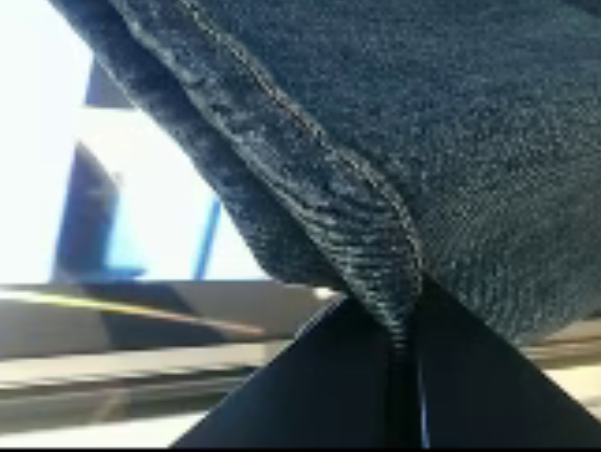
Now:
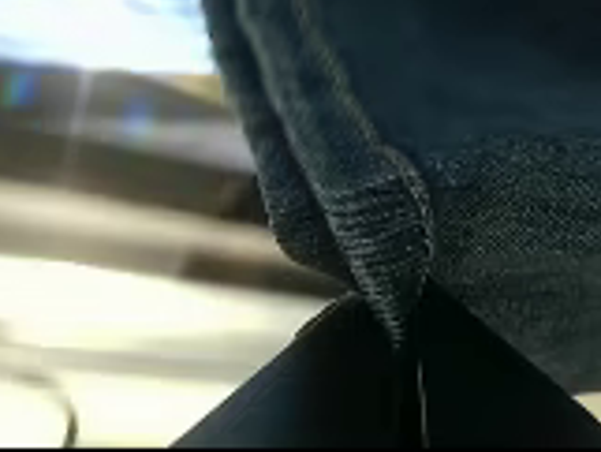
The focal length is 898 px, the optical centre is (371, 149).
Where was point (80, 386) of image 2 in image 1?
out of view
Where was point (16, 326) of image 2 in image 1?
out of view
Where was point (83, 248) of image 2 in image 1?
out of view
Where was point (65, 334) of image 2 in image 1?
out of view
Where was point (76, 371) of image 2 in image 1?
out of view
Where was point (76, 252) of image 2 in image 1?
out of view
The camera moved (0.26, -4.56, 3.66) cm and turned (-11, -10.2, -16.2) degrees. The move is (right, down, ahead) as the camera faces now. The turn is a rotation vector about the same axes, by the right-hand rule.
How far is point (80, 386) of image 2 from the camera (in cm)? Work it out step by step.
Match in image 1: out of view, so can't triangulate
Estimated depth: about 39.0 cm
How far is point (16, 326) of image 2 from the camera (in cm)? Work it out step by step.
Match in image 1: out of view, so can't triangulate
Estimated depth: about 36.0 cm
